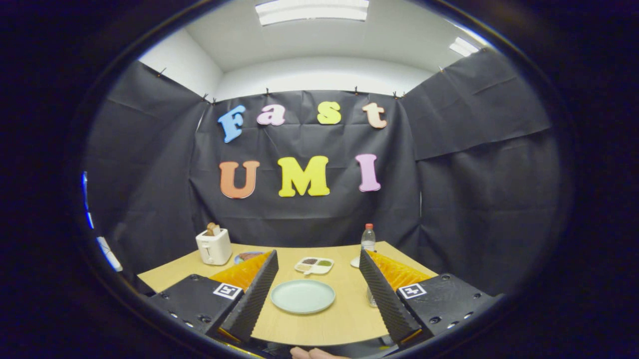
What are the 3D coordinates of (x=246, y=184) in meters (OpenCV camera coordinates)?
(-0.535, 0.006, 1.020)

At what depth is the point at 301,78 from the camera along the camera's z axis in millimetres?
1190

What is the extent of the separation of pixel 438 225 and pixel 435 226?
0.114 ft

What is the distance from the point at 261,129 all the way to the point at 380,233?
126.2 centimetres

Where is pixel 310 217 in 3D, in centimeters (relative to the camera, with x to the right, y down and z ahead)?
(-9.0, 26.4, 107.9)

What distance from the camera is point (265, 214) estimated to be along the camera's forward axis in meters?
1.030

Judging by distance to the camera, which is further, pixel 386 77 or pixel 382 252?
pixel 386 77

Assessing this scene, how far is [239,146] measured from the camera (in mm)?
1035

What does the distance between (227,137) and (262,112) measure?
1.165 ft

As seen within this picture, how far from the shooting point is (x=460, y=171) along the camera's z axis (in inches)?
28.49

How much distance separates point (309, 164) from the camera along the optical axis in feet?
3.660

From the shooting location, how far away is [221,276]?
0.239ft

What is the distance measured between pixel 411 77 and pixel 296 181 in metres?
1.888

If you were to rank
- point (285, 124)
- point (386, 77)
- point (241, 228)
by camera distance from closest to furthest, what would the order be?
point (241, 228) < point (285, 124) < point (386, 77)

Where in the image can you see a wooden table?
(344, 319)

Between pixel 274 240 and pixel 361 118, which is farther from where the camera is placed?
pixel 361 118

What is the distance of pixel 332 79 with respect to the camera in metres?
1.216

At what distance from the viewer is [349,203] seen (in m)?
1.109
